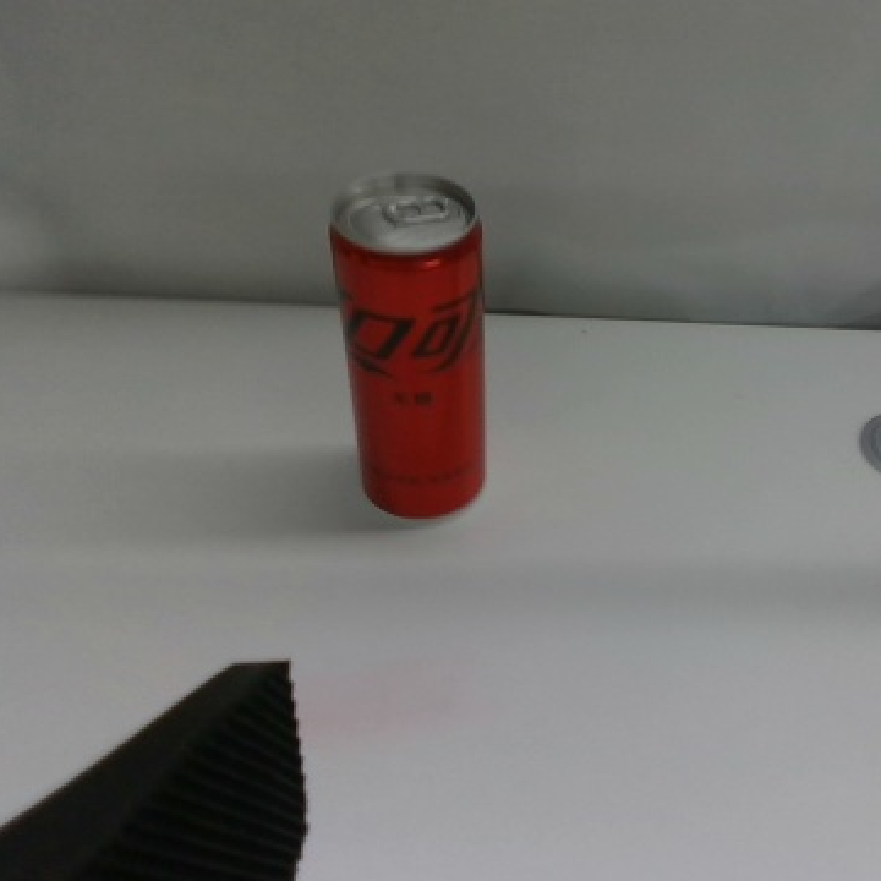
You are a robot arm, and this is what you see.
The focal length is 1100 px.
### need width of the can at column 412, row 348
Give it in mm. Format: JSON
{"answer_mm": 54}

### How far into the scene is the can at column 412, row 348, counting from the camera, in mm? Format: JSON
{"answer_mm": 427}

### What would a ruler say the can at column 412, row 348 is, lengthwise, in mm? Format: JSON
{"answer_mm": 151}

